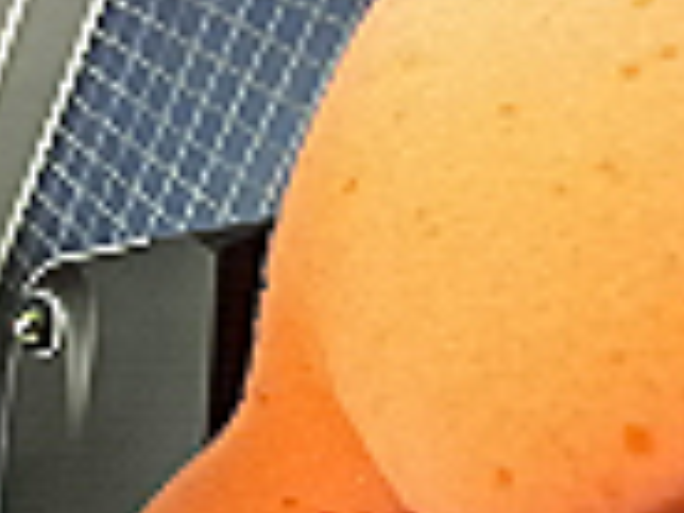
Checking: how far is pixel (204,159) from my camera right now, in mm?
Approximately 826mm.
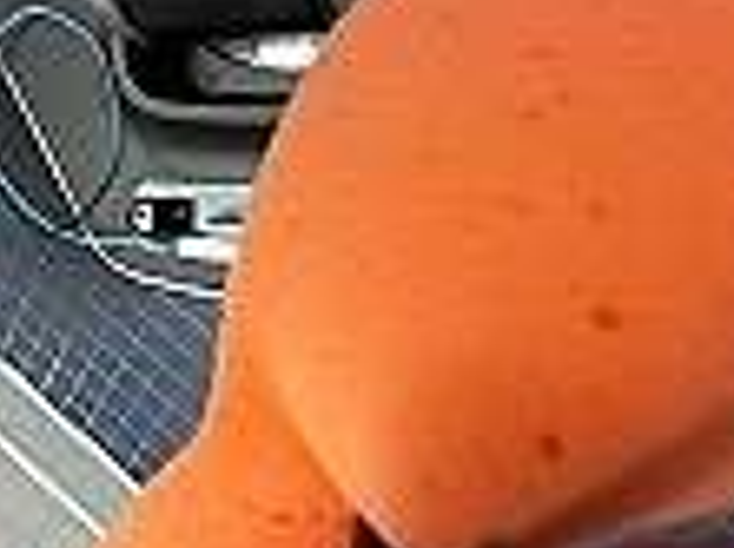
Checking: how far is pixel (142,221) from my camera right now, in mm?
Approximately 430mm.
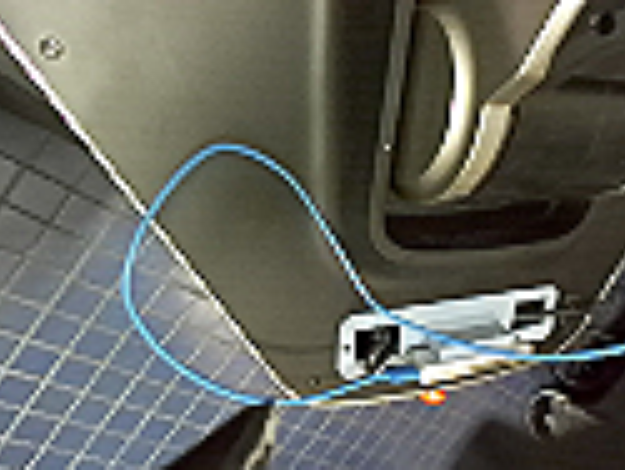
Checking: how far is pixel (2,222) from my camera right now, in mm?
Approximately 530mm.
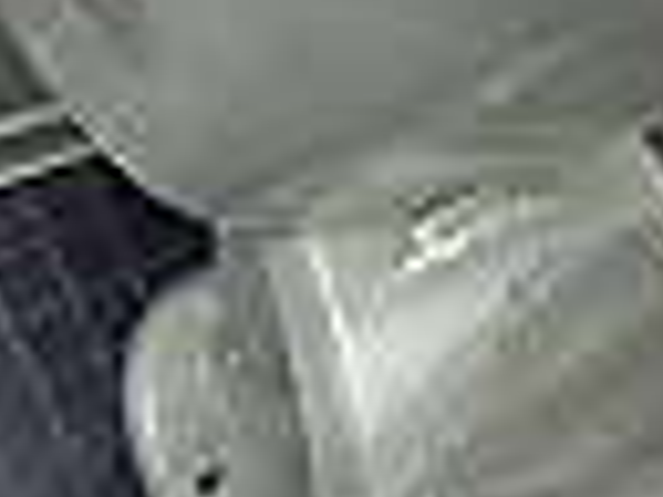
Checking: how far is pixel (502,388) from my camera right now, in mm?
Approximately 447mm.
